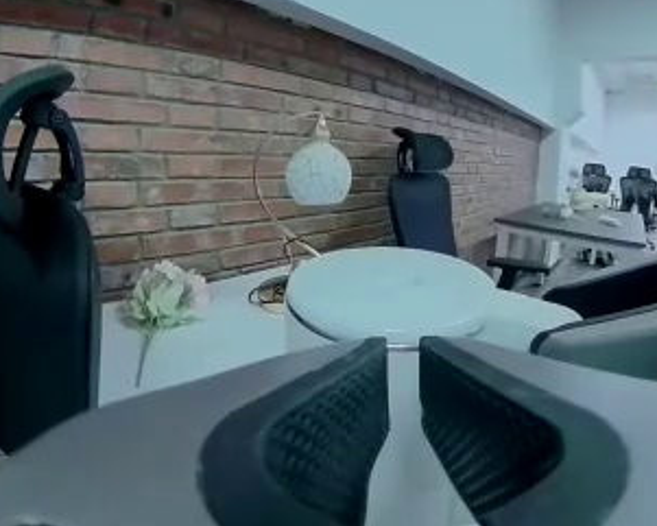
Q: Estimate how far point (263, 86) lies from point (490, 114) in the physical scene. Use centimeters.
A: 145.4
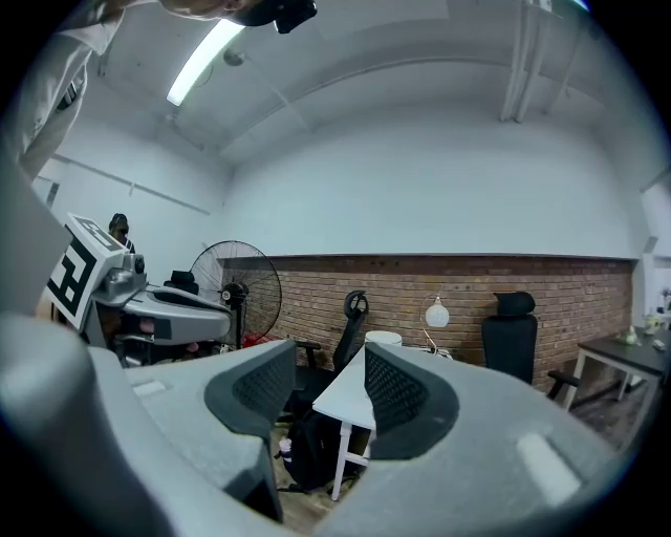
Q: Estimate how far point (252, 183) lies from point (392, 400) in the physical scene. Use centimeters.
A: 258.2
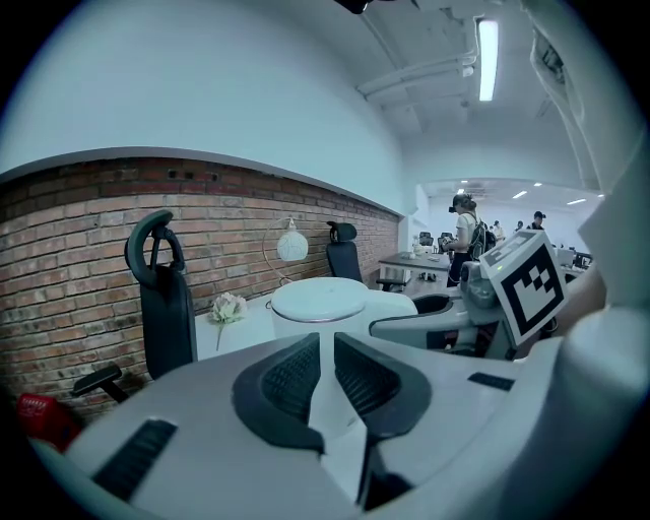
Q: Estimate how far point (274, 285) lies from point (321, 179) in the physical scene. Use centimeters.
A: 71.9
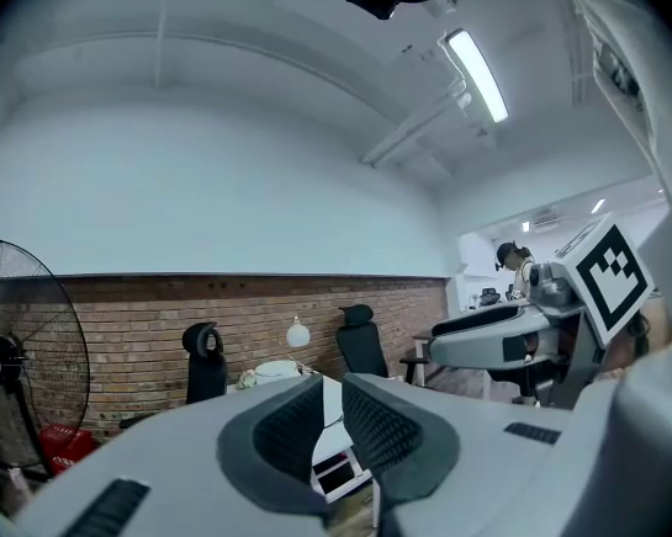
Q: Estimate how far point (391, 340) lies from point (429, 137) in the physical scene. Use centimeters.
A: 261.1
